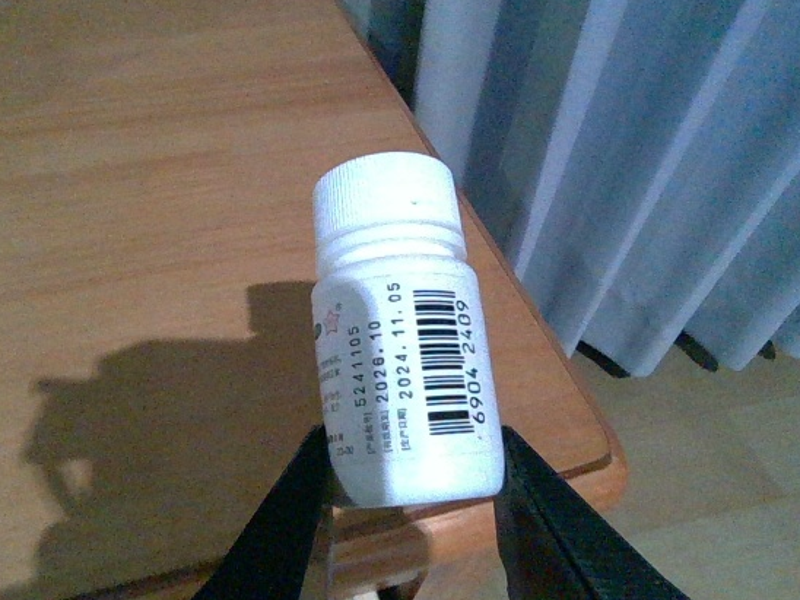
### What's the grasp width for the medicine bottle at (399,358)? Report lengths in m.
0.03 metres

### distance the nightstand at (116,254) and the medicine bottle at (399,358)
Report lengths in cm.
Best guess: 16 centimetres.

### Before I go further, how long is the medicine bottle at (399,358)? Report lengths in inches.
About 2 inches.

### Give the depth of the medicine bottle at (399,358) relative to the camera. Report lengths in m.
Around 0.09 metres.

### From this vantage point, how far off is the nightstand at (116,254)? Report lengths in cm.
Somewhere near 21 centimetres.

